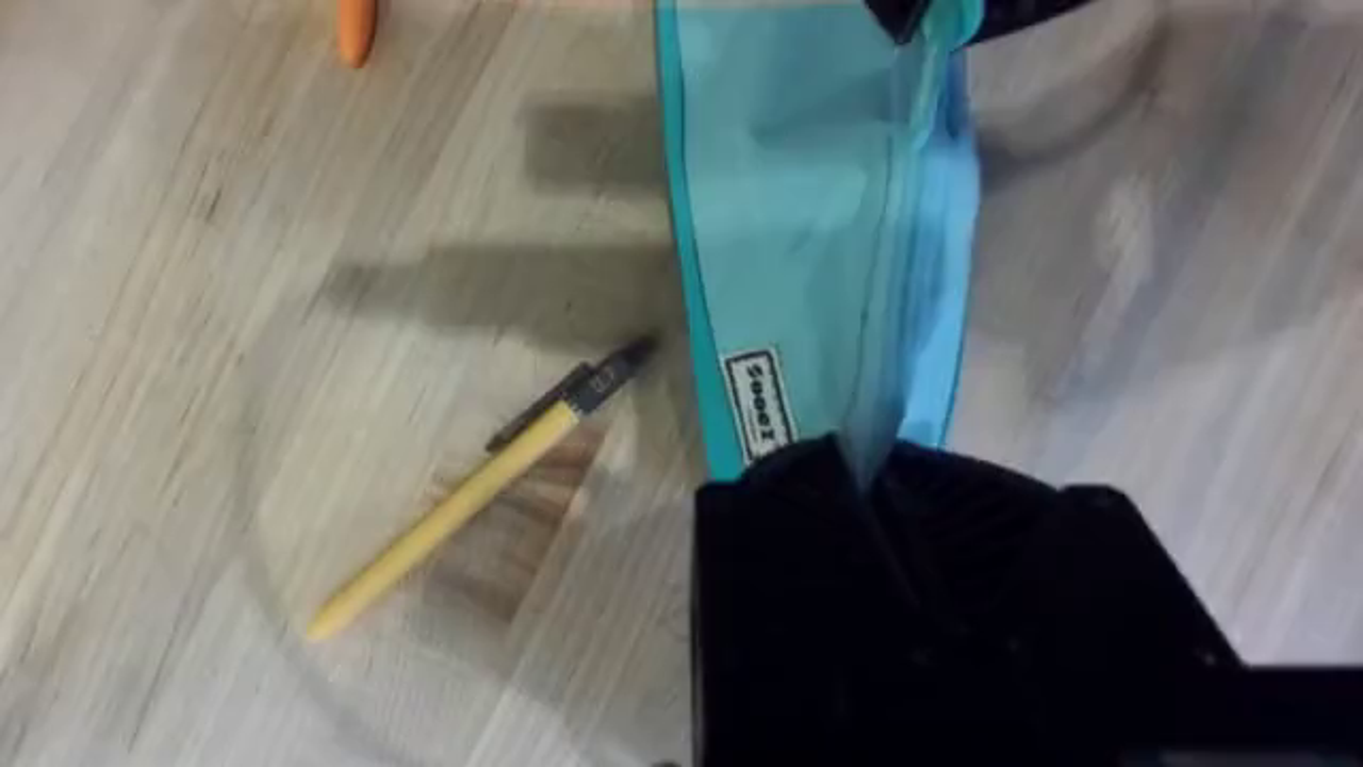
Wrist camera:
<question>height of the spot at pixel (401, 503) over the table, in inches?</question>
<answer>0.0 inches</answer>
